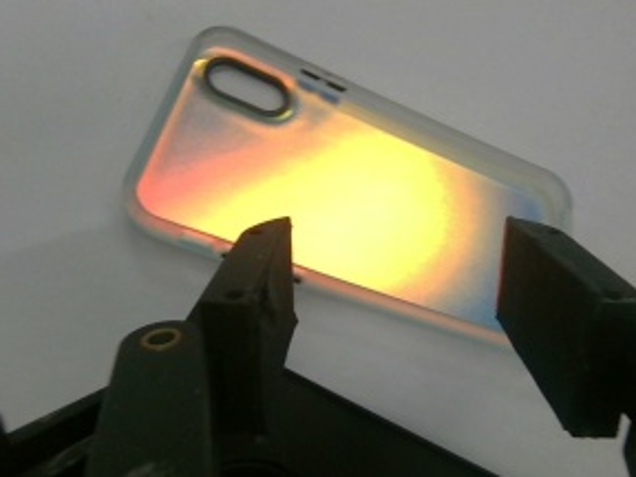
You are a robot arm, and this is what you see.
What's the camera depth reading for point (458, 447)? Approx. 14.1 cm
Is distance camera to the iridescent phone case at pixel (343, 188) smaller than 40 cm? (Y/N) Y
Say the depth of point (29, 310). Approx. 12.4 cm
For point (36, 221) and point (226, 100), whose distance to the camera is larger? Point (226, 100)
